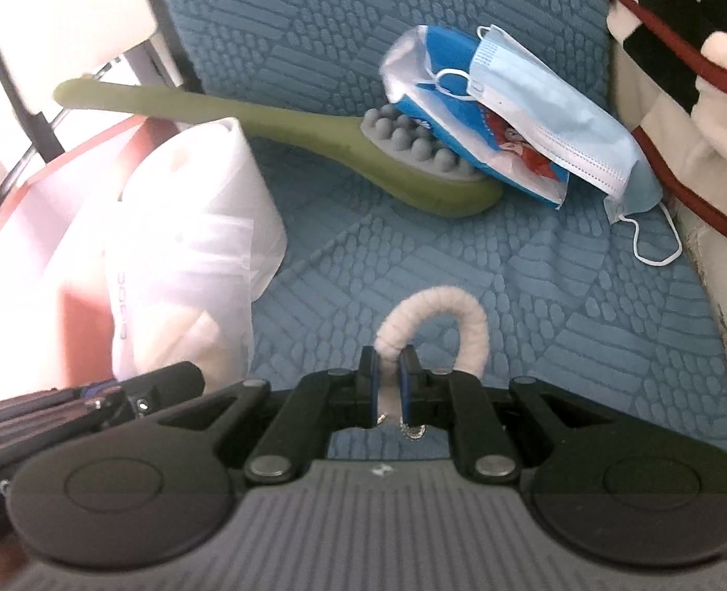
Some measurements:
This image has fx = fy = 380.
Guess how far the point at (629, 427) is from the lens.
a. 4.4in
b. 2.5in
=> b. 2.5in
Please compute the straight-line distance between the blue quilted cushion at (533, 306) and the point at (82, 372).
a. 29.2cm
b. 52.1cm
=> a. 29.2cm
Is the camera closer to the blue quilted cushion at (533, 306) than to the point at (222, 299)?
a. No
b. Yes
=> a. No
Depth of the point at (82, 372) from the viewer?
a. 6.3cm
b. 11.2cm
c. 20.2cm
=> c. 20.2cm
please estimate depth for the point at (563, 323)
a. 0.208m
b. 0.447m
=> a. 0.208m
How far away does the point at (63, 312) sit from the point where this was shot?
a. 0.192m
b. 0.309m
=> a. 0.192m
